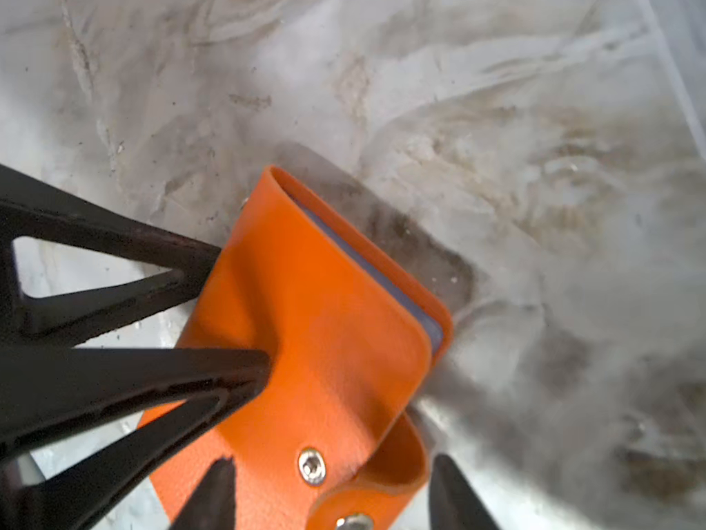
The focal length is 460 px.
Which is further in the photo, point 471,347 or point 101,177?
point 101,177

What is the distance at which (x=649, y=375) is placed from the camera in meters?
0.107

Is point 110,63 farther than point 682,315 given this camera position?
Yes

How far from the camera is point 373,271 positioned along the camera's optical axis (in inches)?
4.73

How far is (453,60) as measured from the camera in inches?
4.67

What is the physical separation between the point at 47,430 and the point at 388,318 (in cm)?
7.2

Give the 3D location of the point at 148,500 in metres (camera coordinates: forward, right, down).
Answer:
(0.193, -0.083, 0.087)

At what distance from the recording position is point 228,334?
0.468 feet

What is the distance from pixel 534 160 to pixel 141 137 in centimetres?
14.5

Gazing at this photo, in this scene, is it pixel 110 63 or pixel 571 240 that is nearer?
pixel 571 240

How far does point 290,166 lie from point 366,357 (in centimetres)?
6.3

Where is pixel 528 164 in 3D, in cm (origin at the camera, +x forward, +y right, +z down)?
(11.3, 4.2, -2.3)

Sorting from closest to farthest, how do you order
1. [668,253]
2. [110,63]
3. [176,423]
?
1. [668,253]
2. [176,423]
3. [110,63]

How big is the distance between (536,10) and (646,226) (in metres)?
0.053

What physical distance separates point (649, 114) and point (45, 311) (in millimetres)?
175

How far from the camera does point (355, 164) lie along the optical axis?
0.135 meters

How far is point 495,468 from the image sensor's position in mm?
125

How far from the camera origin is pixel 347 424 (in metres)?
0.122

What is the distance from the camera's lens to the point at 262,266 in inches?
5.32

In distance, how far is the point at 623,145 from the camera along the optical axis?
10.3 cm

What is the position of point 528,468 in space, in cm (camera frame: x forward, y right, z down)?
(12.1, 4.3, 4.6)

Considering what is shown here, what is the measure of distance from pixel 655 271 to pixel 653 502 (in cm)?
4.7

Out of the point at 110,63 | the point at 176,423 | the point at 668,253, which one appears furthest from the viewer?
the point at 110,63
